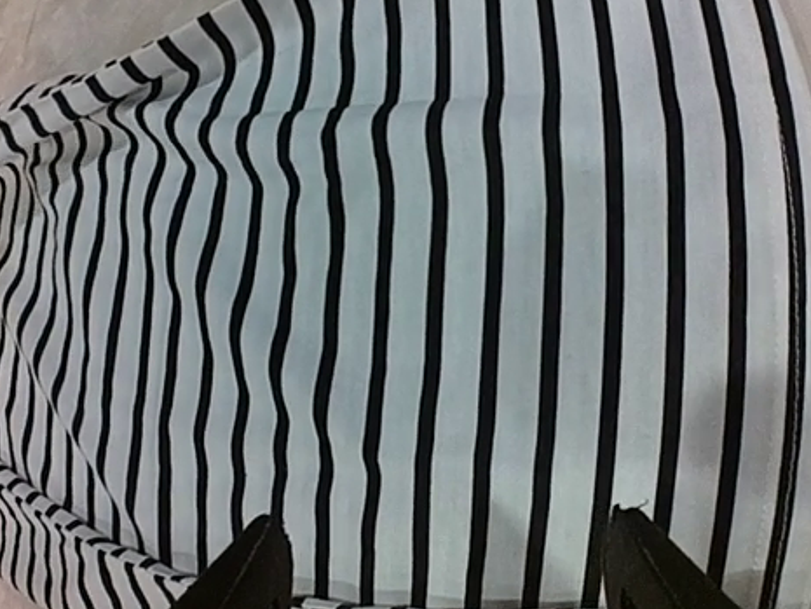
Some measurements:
Query: Where along the depth axis is the striped garment near (428, 259), counting from the camera? Give it in mm. Digits only.
Result: 189
Query: Estimate how far the striped garment near (428, 259) sits to the left or right of the gripper tips. Give it in mm. Digits only. Count right as positive.
Result: -5
